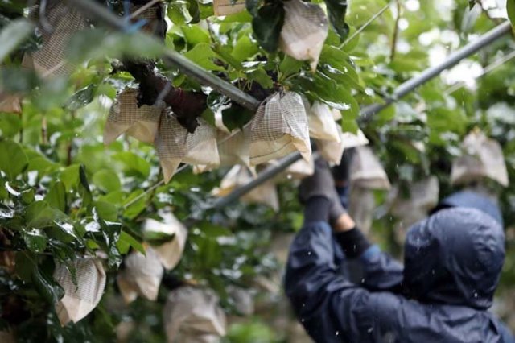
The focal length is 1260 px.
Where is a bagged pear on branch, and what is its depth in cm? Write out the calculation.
Pixel: (279, 129)
Edge pixels: (263, 163), (296, 93)
Span in the image = √((296 - 263)² + (163 - 93)²) = 77 px
Actual span ≈ 17.3 cm
Depth = focal length · actual span / span in the image = 1260 · 17.3 / 77 = 283.1 cm
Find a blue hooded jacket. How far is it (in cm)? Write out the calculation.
Pixel: (425, 282)
Edge pixels: (288, 295), (499, 275)
Span in the image = √((499 - 288)² + (295 - 275)²) = 212 px
Actual span ≈ 57.0 cm
Depth = focal length · actual span / span in the image = 1260 · 57.0 / 212 = 338.8 cm
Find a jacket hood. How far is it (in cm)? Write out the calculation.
Pixel: (455, 258)
Edge pixels: (405, 291), (501, 226)
Span in the image = √((501 - 405)² + (291 - 226)²) = 116 px
Actual span ≈ 31.2 cm
Depth = focal length · actual span / span in the image = 1260 · 31.2 / 116 = 338.9 cm
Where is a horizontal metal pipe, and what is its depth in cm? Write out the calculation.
Pixel: (383, 105)
Edge pixels: (221, 202), (508, 23)
Span in the image = √((508 - 221)² + (202 - 23)²) = 338 px
Actual span ≈ 94.3 cm
Depth = focal length · actual span / span in the image = 1260 · 94.3 / 338 = 351.5 cm
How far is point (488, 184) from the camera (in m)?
4.19
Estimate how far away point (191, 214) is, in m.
3.62
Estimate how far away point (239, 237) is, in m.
4.49
